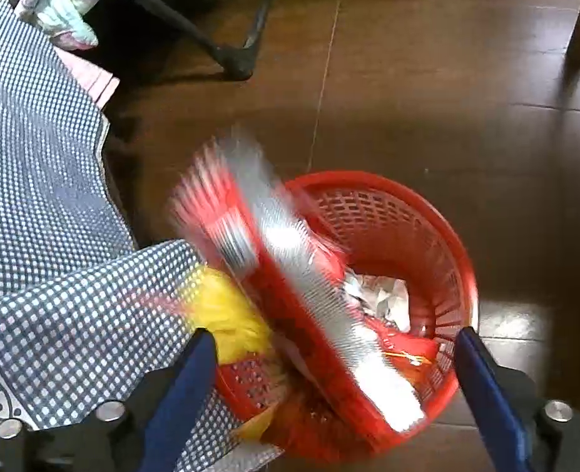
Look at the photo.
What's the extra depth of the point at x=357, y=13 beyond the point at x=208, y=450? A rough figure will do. 0.29 meters.
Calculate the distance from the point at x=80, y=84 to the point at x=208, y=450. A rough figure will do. 0.46 meters.
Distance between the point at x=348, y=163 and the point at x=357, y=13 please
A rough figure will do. 0.28 meters.
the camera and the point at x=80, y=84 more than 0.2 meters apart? Yes.
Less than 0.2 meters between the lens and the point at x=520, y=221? No.
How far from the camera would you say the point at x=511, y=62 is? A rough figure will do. 0.43 meters.
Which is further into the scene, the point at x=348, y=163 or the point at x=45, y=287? The point at x=348, y=163.
